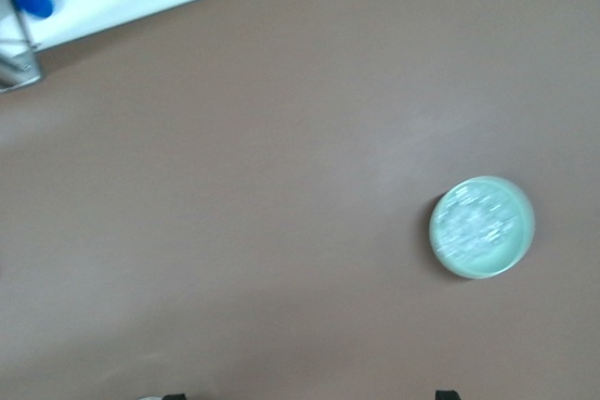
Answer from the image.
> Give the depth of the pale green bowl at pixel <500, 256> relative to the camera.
Approximately 23.3 in.
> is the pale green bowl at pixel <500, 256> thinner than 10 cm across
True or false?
false
